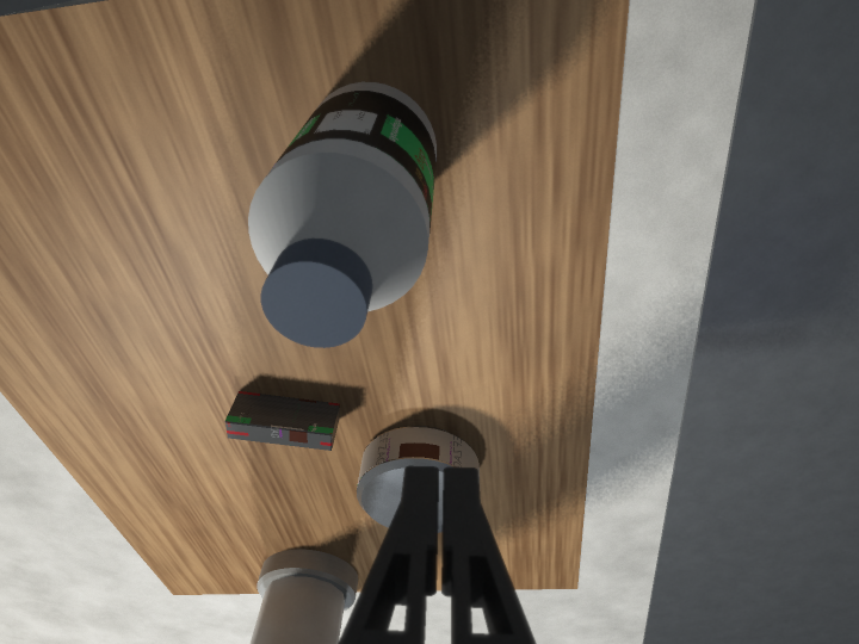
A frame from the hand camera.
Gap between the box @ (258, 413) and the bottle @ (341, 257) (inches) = 6 inches
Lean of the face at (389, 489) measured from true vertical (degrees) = 90°
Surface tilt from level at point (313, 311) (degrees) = 0°
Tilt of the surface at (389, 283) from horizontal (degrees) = 55°
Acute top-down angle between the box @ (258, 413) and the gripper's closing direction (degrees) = 8°
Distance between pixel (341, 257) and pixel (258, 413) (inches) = 9 inches
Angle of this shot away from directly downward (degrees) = 37°
